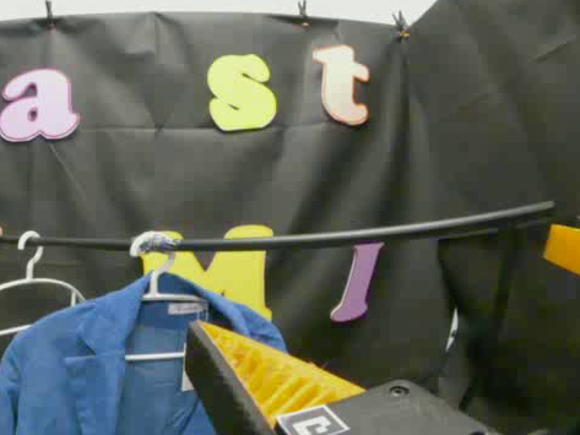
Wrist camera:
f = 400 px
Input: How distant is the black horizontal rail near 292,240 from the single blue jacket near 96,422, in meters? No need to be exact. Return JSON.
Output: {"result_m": 0.32}
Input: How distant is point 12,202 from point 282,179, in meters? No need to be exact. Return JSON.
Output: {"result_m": 0.64}
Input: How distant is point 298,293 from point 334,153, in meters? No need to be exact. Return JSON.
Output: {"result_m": 0.38}
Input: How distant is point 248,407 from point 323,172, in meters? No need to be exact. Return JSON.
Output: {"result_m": 0.88}
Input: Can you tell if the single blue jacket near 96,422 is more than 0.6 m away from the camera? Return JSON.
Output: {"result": false}
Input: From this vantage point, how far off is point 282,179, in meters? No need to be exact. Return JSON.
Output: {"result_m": 0.93}
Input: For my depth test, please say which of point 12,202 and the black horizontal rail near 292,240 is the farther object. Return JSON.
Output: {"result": "point 12,202"}
